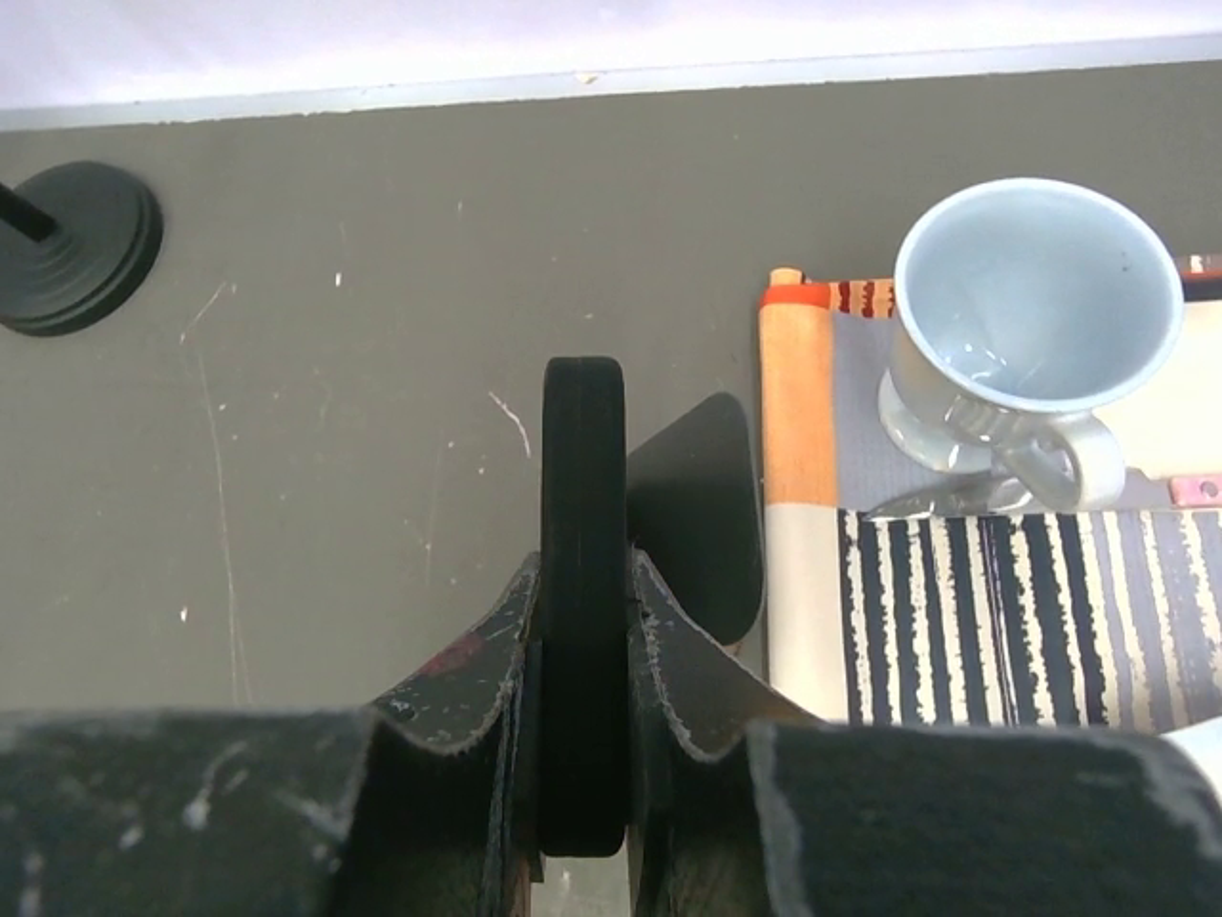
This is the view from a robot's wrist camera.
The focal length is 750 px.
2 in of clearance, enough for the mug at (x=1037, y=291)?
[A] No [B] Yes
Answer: A
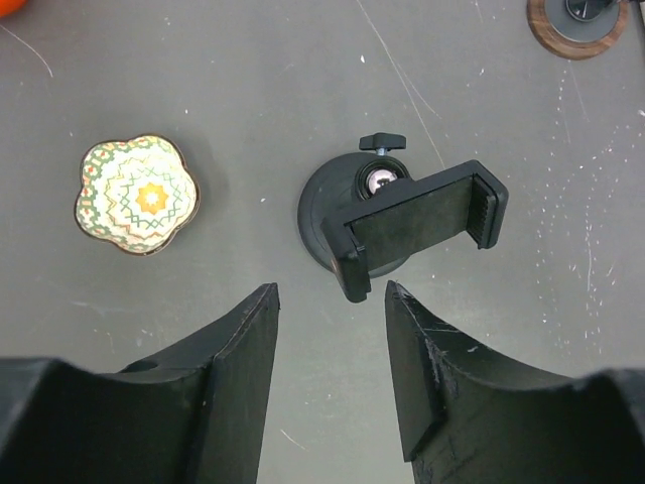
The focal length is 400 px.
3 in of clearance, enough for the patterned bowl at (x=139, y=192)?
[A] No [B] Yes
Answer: A
